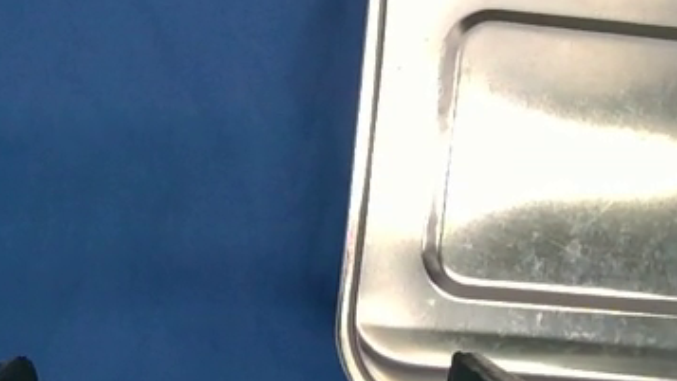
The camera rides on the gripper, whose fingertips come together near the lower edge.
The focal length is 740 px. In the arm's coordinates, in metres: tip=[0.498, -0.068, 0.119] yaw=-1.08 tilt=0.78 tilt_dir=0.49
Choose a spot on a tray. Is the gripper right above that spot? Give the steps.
Tray: pixel (615, 181)
Where the gripper would land: (252, 303)
Gap right in the picture ~ 0.120 m
Gap up in the picture ~ 0.040 m
Picture right, in the arm's axes = (cos(yaw), sin(yaw)) = (cos(-1.08), sin(-1.08)) = (0.471, -0.882)
Picture up, in the arm's axes = (-sin(yaw), cos(yaw)) = (0.882, 0.471)
Move = gap right * picture right + gap up * picture up = 0.120 * (0.471, -0.882) + 0.040 * (0.882, 0.471) = (0.092, -0.087) m
Goal = tip + move = (0.498, -0.068) + (0.092, -0.087) = (0.590, -0.155) m
Length of the move = sqrt(0.092**2 + (-0.087)**2) = 0.127 m
Lined up (within 0.02 m)? 0.127 >= 0.02, so no
